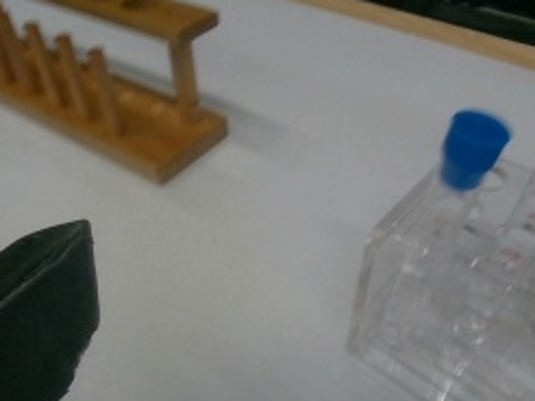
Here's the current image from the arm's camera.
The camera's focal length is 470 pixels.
the blue cap at column 479, row 134 distance to camera	13 centimetres
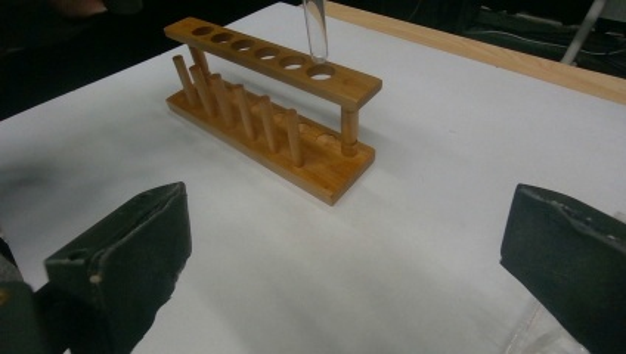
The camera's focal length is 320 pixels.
the wooden rack at column 321, row 158 distance to camera	29 centimetres
